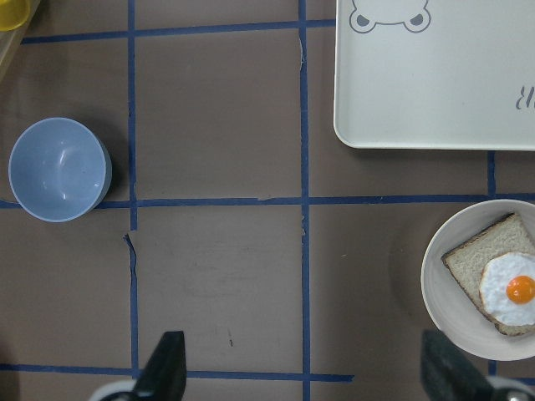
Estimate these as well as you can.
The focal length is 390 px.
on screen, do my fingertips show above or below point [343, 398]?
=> Above.
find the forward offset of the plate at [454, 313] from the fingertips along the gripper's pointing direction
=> 33.2 cm.
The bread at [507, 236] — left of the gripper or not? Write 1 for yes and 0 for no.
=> 0
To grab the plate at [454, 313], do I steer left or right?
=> Right.
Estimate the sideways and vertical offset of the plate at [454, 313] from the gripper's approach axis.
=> 22.4 cm right, 12.5 cm down.
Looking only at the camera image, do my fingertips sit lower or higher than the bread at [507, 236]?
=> Lower.
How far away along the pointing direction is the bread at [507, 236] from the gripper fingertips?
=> 32.3 cm.
